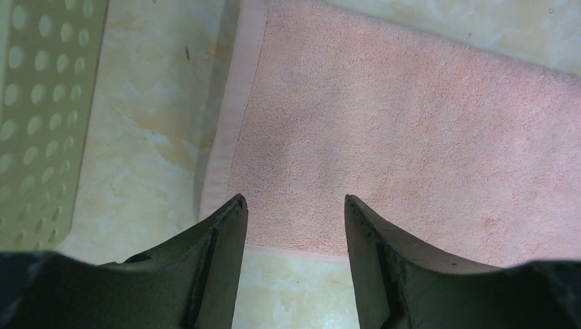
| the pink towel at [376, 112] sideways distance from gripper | 5.7 cm right |
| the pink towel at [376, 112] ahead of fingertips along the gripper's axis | 8.2 cm |
